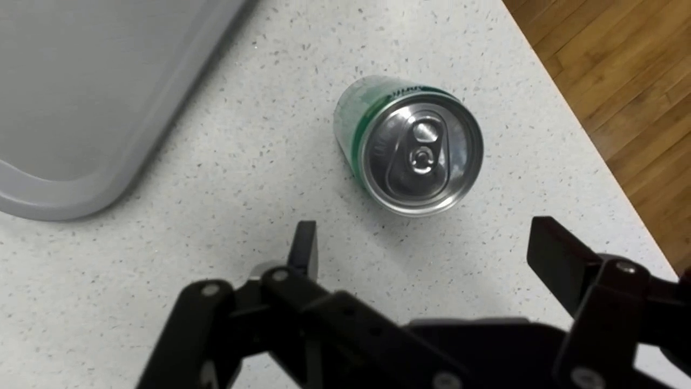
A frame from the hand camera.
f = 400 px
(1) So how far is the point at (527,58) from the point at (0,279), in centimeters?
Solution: about 37.2 centimeters
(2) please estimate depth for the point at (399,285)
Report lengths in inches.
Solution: about 11.8 inches
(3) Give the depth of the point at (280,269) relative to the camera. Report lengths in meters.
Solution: about 0.118 meters
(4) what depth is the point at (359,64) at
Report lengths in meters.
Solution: about 0.245 meters
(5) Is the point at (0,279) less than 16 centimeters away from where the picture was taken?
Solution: no
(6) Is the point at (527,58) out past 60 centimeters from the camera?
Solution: no
